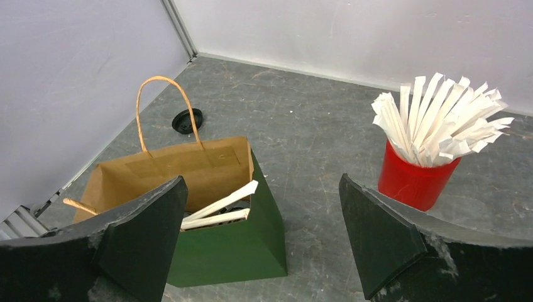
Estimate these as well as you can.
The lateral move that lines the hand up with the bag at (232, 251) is 4 cm to the left.
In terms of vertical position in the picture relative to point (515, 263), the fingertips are further up.
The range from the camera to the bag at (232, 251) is 35 cm.
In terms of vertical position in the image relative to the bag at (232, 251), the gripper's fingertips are further up.
